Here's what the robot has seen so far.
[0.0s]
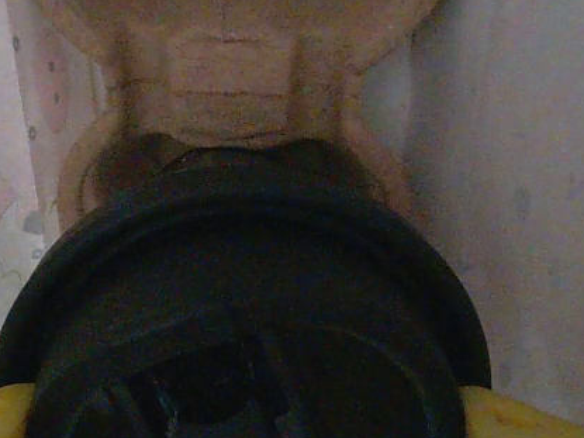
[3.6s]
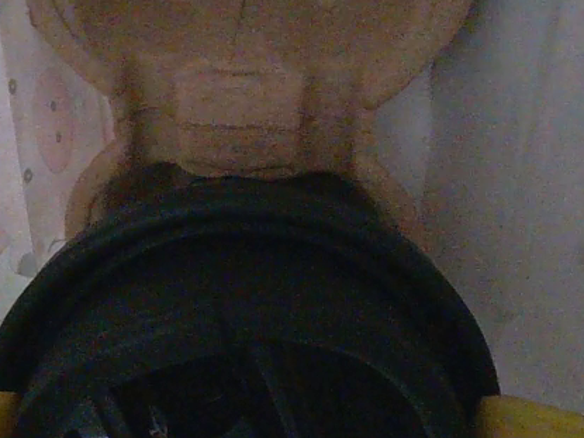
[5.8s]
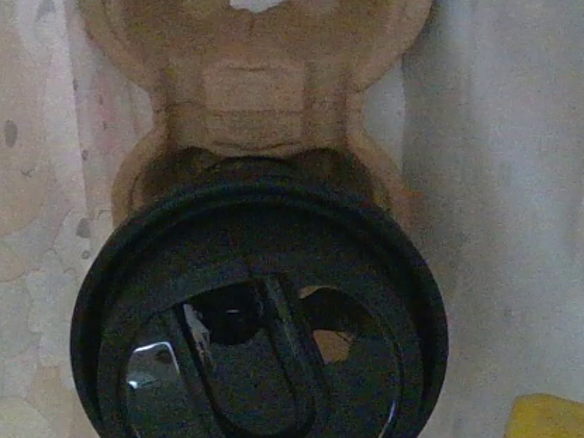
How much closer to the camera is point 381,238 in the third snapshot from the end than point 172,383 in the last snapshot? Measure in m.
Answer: 0.03 m
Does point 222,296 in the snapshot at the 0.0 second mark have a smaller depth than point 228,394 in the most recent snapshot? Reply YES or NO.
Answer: YES
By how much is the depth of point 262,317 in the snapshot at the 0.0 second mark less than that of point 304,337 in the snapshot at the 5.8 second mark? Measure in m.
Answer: 0.04 m
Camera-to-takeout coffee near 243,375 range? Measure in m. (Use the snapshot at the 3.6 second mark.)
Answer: 0.08 m
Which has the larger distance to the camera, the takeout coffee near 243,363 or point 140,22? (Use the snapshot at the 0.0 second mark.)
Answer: Point 140,22
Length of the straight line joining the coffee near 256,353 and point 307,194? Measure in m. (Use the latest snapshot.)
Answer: 0.04 m
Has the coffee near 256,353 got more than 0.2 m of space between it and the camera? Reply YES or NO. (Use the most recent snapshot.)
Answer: NO
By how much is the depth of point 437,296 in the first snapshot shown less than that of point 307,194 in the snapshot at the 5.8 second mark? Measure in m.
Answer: 0.03 m
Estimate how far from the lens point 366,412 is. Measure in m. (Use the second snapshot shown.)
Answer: 0.09 m
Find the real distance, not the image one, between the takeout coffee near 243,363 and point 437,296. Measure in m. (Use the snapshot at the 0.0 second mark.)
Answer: 0.04 m
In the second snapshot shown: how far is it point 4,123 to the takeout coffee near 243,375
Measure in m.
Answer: 0.09 m
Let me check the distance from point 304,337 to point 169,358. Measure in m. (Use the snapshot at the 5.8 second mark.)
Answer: 0.03 m
